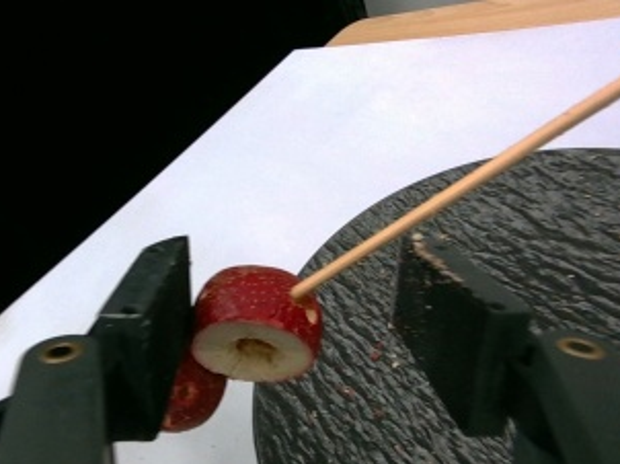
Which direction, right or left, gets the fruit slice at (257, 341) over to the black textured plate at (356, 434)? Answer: right
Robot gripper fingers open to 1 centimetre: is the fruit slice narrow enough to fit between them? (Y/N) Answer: N
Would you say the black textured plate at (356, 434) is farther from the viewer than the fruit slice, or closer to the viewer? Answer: farther
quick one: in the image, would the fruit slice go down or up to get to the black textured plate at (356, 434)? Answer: down
